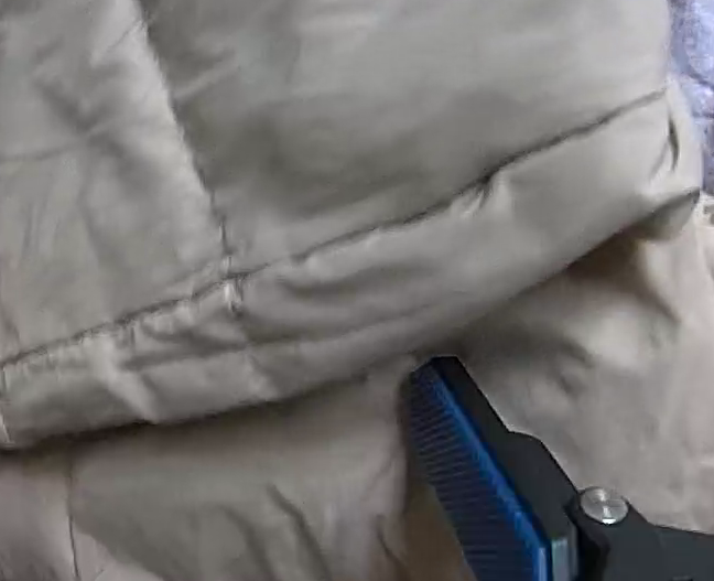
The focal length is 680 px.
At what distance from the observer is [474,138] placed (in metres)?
0.119

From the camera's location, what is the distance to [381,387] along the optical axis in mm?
136

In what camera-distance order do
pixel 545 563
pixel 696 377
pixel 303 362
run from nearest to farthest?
pixel 545 563 < pixel 696 377 < pixel 303 362

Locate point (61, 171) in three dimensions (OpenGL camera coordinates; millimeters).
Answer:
(-73, 29, -156)

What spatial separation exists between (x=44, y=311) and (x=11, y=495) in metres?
0.103

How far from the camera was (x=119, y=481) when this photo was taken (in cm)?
18.6

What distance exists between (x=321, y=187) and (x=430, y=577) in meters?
0.082

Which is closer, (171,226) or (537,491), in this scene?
(537,491)

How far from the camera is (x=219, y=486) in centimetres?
16.0

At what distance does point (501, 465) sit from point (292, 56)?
0.290 feet

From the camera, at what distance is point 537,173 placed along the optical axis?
112 mm

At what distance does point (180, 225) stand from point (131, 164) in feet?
0.067

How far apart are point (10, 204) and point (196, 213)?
6.7 centimetres

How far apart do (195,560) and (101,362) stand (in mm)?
60

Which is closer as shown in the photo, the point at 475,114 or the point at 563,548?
the point at 563,548

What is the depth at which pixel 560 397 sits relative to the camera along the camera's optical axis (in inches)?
4.56

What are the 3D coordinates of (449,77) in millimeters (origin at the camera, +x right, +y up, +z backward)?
(18, 38, -120)

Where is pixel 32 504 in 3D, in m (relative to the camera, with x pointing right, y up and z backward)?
(-0.110, -0.080, -0.214)

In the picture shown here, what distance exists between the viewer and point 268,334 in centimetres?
14.0

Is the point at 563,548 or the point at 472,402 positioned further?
the point at 472,402

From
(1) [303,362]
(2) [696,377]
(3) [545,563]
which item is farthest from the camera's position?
(1) [303,362]

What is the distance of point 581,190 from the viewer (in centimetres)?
11.0

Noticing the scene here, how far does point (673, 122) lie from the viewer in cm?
10.6
